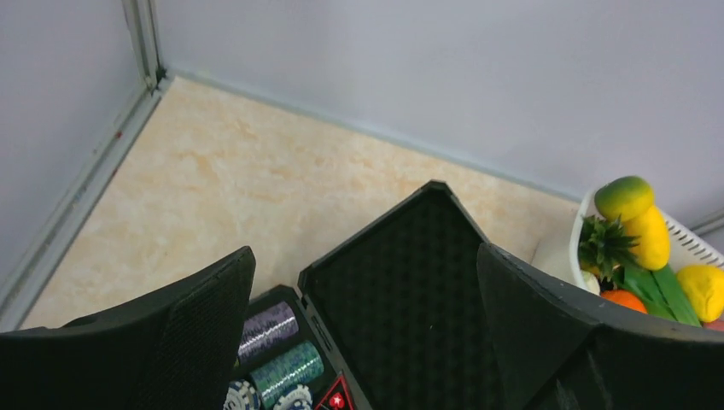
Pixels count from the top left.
[INFO] the point at column 674, row 161 depth value: 70.6 cm.
[INFO] open case pixel: column 401, row 282
